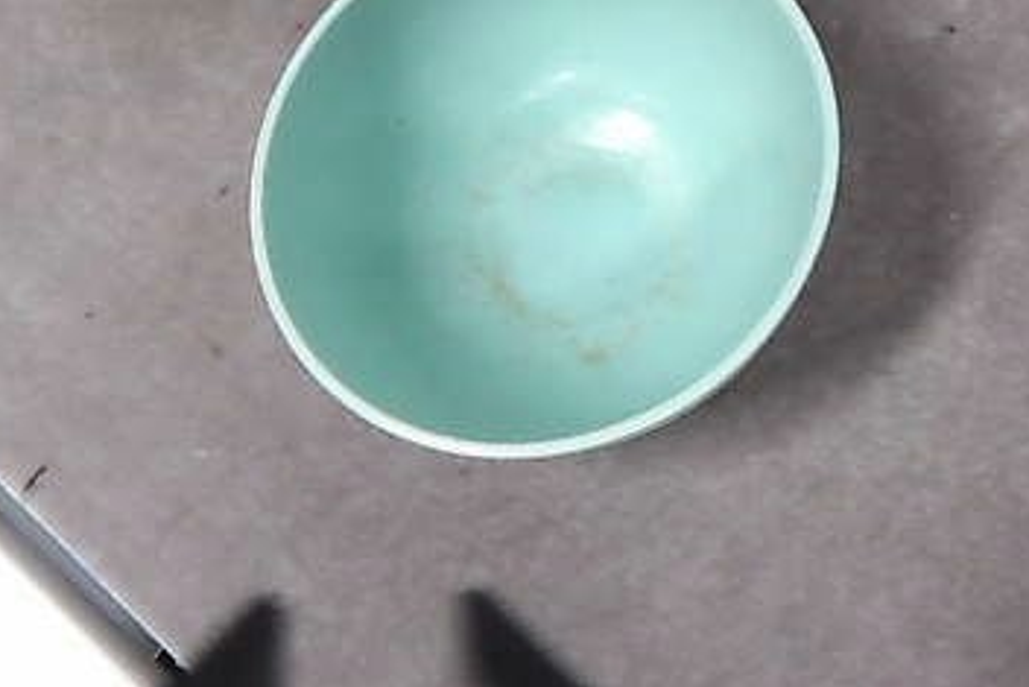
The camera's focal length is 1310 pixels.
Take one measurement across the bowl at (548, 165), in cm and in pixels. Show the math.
Actual size ≈ 12.1 cm
Opposite edges: (252, 175), (834, 175)
Size in the image = 834 - 252 = 582 px
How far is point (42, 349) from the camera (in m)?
0.359
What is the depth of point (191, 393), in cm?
34.0
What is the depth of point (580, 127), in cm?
31.2
